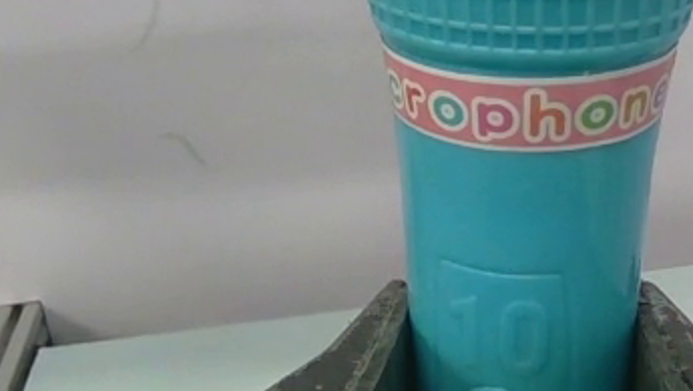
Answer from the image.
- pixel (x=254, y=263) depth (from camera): 70.8 cm.
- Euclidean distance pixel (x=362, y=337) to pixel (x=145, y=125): 56.1 cm.
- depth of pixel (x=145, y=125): 65.4 cm.
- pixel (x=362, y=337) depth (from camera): 11.5 cm.
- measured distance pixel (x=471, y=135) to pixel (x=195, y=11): 55.0 cm.
